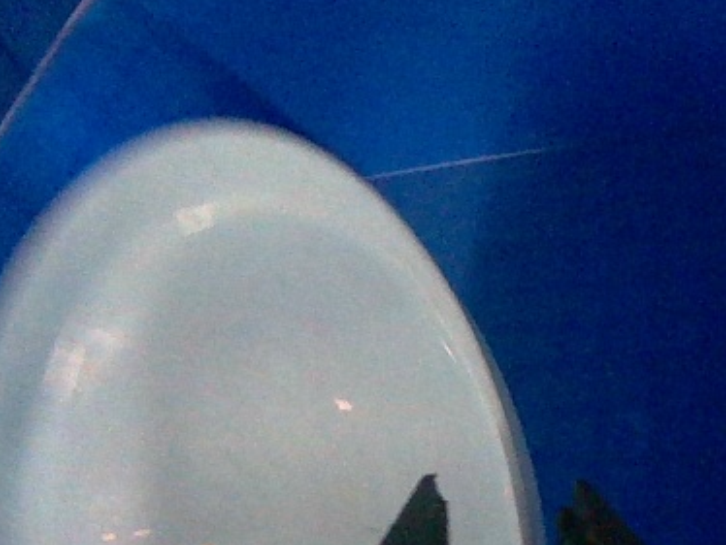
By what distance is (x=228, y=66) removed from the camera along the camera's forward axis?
0.434 metres

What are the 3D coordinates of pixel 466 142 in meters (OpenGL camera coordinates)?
(0.058, 0.072, -0.434)

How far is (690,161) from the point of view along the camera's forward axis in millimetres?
366

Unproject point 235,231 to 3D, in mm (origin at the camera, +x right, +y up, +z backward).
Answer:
(-28, 9, -176)

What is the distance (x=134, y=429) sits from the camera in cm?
19.5

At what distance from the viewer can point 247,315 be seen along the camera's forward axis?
0.178m

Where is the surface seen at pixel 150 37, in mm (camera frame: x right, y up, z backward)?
(-109, 121, -421)

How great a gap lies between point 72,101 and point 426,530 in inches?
14.01

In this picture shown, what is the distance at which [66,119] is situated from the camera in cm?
38.7

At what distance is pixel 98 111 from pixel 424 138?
0.168 meters

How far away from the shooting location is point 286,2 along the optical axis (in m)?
0.391

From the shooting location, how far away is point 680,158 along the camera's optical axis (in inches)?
14.59

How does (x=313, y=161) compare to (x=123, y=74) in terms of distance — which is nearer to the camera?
(x=313, y=161)

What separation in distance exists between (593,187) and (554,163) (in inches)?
1.17

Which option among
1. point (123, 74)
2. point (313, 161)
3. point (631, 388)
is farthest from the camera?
point (123, 74)

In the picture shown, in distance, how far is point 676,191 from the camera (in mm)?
361

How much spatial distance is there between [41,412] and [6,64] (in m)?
0.622

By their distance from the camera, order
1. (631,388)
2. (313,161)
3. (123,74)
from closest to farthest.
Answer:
(313,161), (631,388), (123,74)

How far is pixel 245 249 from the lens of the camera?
17.5 centimetres

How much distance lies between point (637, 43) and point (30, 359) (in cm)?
28.3

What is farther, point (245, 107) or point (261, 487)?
point (245, 107)

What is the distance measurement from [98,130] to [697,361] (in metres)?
0.300

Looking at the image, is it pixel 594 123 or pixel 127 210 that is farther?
pixel 594 123
